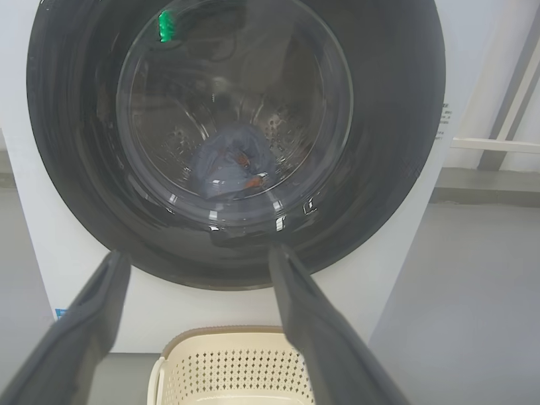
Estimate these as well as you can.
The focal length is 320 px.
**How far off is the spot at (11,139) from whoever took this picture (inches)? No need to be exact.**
14 inches

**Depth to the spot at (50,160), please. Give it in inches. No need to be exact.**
14 inches

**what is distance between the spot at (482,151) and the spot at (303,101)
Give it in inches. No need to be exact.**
64 inches

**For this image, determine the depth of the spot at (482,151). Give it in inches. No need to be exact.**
68 inches

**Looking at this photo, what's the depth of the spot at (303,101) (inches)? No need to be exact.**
17 inches

